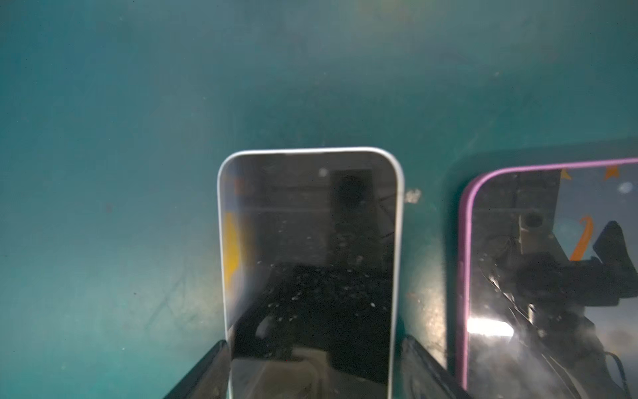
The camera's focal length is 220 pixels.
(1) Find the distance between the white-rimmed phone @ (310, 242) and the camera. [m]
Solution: 0.088 meters.
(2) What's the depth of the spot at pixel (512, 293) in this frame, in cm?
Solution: 7.7 centimeters.
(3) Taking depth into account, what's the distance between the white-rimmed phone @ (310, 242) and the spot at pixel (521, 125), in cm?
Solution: 7.9 centimeters.
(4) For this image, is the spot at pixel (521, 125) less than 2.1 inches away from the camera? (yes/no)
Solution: No.
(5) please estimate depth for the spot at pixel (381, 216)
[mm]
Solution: 83 millimeters.
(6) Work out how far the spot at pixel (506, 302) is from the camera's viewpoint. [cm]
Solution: 7.7 centimeters.
